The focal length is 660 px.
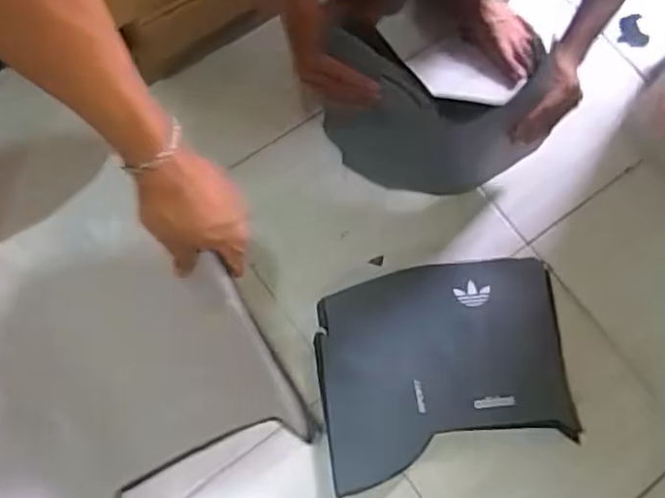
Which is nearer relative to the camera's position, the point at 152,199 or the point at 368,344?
the point at 152,199

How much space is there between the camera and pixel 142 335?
1.987 ft

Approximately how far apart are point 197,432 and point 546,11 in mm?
1015

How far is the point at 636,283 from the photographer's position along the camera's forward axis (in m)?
1.095

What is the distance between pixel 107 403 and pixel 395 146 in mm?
634

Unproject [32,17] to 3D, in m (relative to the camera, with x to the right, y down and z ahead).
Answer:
(-0.161, -0.124, 0.354)

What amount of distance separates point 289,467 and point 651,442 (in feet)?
1.813

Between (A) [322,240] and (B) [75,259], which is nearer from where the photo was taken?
(B) [75,259]

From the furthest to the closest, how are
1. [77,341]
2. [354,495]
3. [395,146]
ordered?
[395,146]
[354,495]
[77,341]

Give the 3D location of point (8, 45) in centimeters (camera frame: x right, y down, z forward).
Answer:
(-18.2, -11.5, 37.0)

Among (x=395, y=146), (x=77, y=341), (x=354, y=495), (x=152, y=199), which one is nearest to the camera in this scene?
(x=152, y=199)

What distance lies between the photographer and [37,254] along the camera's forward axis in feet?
1.937

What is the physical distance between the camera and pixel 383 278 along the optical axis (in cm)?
104.5

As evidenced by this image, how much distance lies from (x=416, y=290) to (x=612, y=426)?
353 mm

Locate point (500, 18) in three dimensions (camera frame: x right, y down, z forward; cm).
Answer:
(29.3, -40.2, 117.5)

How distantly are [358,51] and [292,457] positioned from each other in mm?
570

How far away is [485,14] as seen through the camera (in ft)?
3.846

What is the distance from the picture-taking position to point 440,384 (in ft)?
3.260

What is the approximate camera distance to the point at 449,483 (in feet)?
3.123

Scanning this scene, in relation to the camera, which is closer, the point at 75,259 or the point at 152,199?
the point at 152,199

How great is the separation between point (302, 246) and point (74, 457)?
0.550 meters

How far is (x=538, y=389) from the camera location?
3.249 feet

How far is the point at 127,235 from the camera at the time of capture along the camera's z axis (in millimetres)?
599
